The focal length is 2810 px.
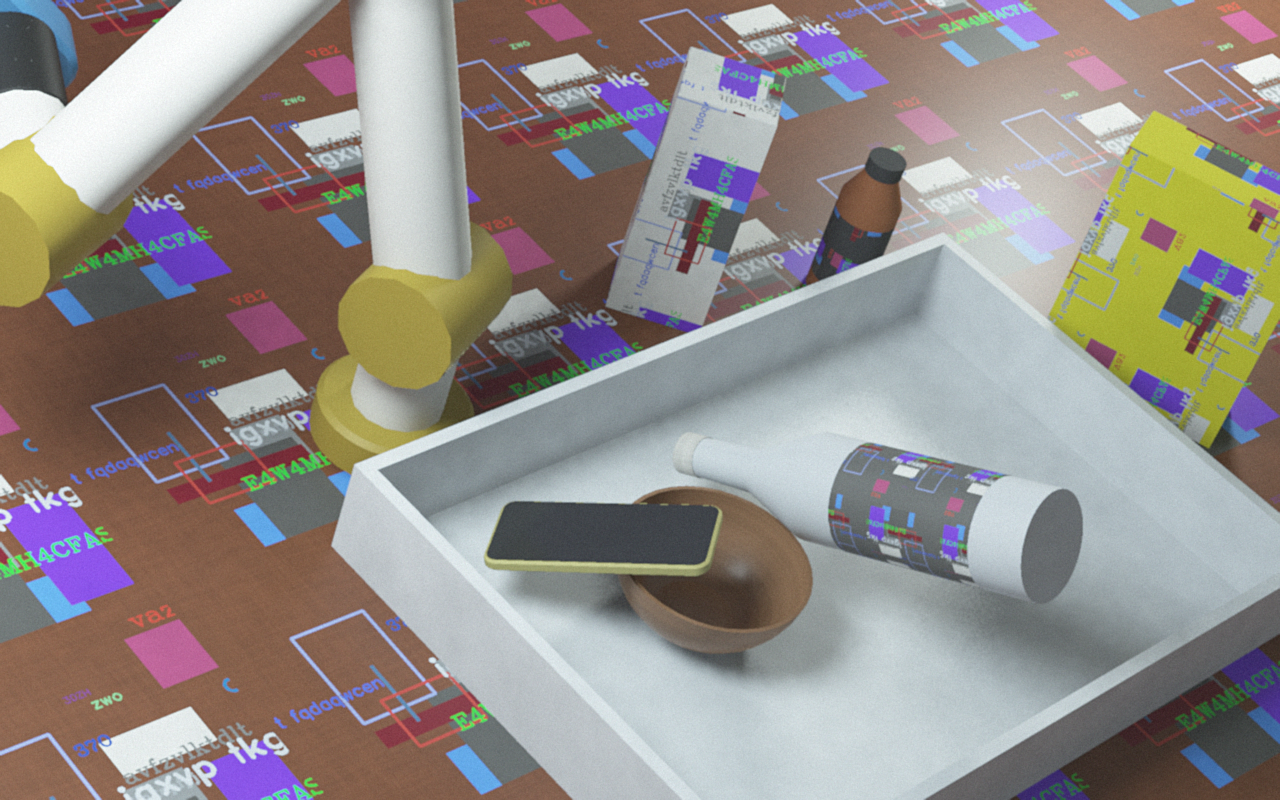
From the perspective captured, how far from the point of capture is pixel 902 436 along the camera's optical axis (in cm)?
211.8

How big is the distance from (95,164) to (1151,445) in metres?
0.847

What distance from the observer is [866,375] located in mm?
2163

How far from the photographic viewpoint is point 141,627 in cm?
176.6

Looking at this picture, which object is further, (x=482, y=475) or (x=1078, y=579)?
(x=1078, y=579)

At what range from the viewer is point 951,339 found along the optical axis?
2.221m

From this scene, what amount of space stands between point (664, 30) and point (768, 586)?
709mm

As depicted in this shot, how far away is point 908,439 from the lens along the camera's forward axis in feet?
6.947

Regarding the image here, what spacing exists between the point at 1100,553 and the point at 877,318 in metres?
0.265

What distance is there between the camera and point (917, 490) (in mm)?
1826

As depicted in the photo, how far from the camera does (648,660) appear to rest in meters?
1.864

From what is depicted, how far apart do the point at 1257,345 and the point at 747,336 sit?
404 millimetres

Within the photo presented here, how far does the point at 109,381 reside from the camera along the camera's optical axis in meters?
1.928

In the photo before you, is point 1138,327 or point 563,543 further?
point 1138,327

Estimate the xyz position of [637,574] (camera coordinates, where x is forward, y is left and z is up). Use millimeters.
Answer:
(1906, 2, -119)

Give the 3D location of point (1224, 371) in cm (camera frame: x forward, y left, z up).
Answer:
(217.6, -45.3, 2.2)
